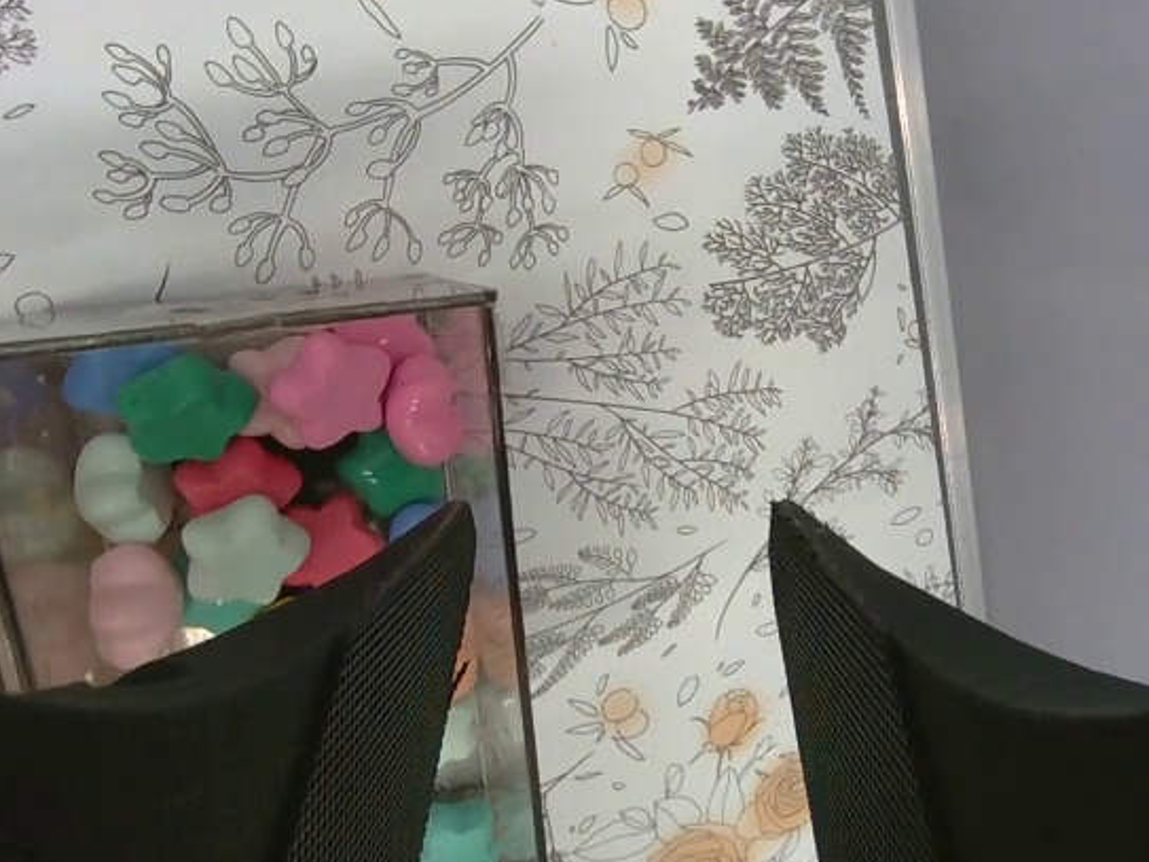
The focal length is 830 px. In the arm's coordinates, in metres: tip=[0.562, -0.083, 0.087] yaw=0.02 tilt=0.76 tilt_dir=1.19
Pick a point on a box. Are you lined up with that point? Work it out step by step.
Box: at (87, 460)
Where the gripper would land if lowered straight down: (529, 441)
Gap right in the picture ~ -0.092 m
Gap up in the picture ~ 0.009 m (as if seen from straight overhead; perspective puts the point's pixel below the landing spot)
Picture right, in the arm's axes = (cos(yaw), sin(yaw)) = (cos(0.02), sin(0.02)) = (1.000, 0.020)
Picture up, in the arm's axes = (-sin(yaw), cos(yaw)) = (-0.020, 1.000)
Move = gap right * picture right + gap up * picture up = -0.092 * (1.000, 0.020) + 0.009 * (-0.020, 1.000) = (-0.092, 0.007) m
Goal = tip + move = (0.562, -0.083) + (-0.092, 0.007) = (0.470, -0.076) m
Length of the move = sqrt((-0.092)**2 + 0.007**2) = 0.092 m
Lined up (within 0.02 m)? 0.092 >= 0.02, so no
